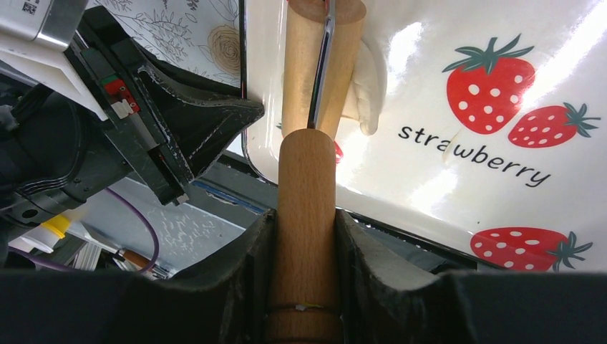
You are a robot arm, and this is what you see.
Question: What depth does the camera see the spot at pixel (533, 170) at? Reply in plain English.
Answer: Estimated at 0.215 m.

Question: So how far away from us is the spot at pixel (485, 244) in this picture? Reply in plain English.
Answer: It's 0.284 m away.

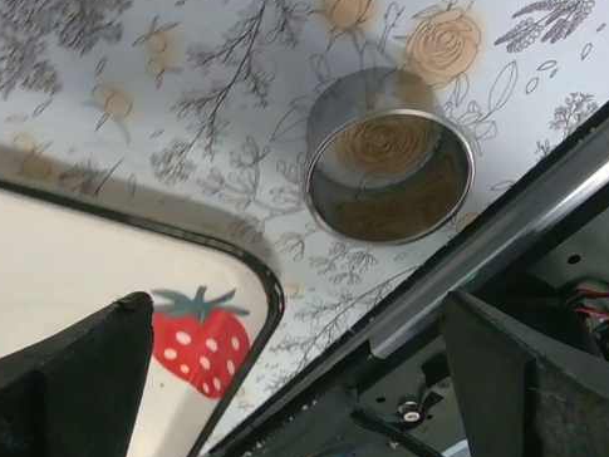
Question: What depth does the camera see the spot at pixel (188, 401) at? Reply in plain English.
Answer: Estimated at 0.335 m.

Question: So how far away from us is the spot at pixel (88, 264) in this picture? Reply in plain English.
Answer: It's 0.256 m away.

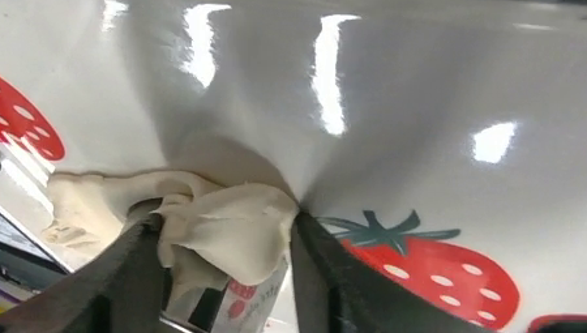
Question: What depth does the camera see the spot at pixel (377, 216) at? Reply in plain English.
Answer: Estimated at 0.136 m.

Question: So how far away from us is the spot at pixel (12, 97) in this picture? Reply in plain English.
Answer: It's 0.149 m away.

